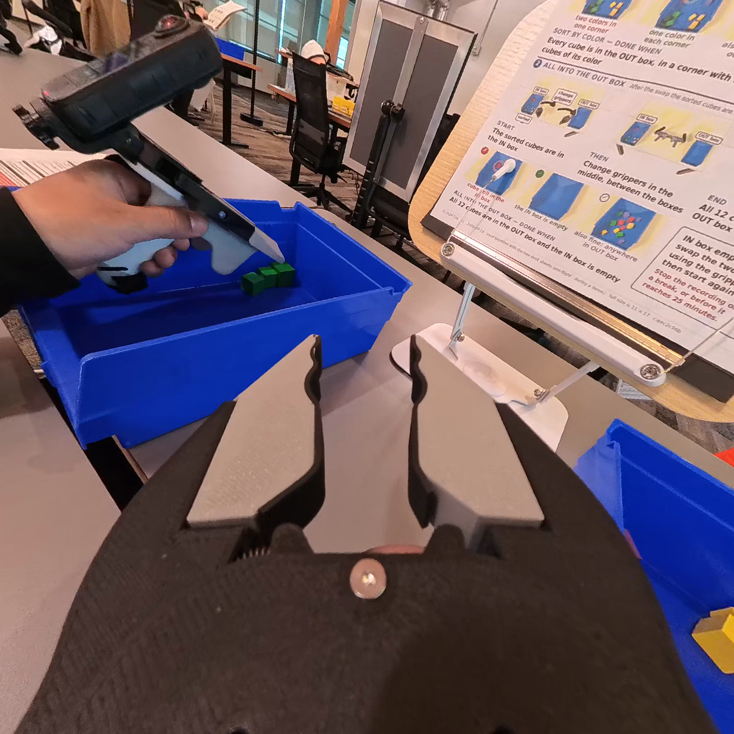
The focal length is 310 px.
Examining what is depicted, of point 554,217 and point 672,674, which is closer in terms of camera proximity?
point 672,674

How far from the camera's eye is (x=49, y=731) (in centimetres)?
3.8

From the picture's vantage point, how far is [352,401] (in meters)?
0.324

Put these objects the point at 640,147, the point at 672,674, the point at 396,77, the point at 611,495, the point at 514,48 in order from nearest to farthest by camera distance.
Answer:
the point at 672,674 < the point at 611,495 < the point at 640,147 < the point at 514,48 < the point at 396,77

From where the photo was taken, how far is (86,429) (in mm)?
181

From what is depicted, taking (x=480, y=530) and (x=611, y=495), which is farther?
(x=611, y=495)

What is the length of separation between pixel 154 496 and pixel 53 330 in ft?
0.773

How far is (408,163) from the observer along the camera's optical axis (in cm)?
73.4

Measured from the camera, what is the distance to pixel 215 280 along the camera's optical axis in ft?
1.254

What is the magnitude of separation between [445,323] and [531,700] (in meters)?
0.487

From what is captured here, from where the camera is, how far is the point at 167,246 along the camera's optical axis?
27.5 centimetres

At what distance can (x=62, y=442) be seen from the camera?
0.214 m

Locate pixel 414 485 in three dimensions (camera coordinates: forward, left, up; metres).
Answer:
(0.075, -0.012, -0.029)

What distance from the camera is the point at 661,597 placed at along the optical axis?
265 mm

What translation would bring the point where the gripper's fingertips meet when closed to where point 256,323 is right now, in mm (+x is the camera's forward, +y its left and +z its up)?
(59, 75, 15)

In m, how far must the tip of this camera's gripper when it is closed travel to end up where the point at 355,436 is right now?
0.162

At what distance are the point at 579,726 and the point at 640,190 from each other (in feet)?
1.087

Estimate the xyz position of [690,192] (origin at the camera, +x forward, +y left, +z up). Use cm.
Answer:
(22.8, -23.9, 12.9)

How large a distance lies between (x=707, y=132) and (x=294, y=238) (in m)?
0.405

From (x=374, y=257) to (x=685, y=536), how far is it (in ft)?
1.275

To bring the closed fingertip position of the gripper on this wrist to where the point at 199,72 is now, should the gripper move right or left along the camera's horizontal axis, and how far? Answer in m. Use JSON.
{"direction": "left", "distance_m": 0.115}

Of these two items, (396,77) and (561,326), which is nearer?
(561,326)

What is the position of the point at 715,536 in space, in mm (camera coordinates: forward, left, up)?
(249, -282, -137)

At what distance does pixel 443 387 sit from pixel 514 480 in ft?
0.119

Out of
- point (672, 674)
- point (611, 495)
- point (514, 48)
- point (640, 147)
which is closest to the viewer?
point (672, 674)

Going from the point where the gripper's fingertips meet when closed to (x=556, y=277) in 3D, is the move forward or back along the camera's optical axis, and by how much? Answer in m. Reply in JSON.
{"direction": "forward", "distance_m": 0.117}

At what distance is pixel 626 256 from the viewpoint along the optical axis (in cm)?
24.6
